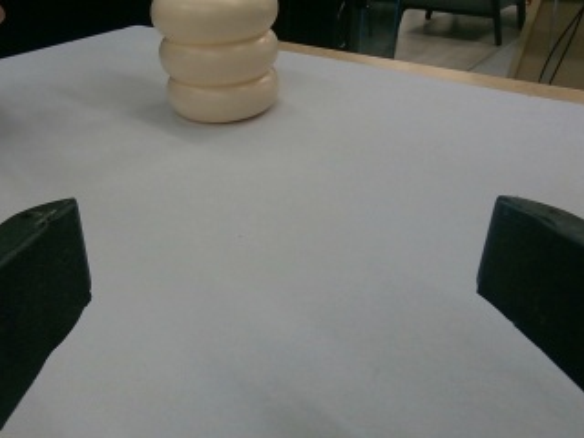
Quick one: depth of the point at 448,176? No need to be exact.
27 cm.
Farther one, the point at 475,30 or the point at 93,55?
The point at 475,30.
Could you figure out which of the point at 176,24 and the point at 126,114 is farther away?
The point at 126,114.
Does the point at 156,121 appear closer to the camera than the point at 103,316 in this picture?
No.
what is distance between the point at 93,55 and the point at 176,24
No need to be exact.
31 cm.
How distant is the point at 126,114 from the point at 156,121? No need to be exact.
4 cm.
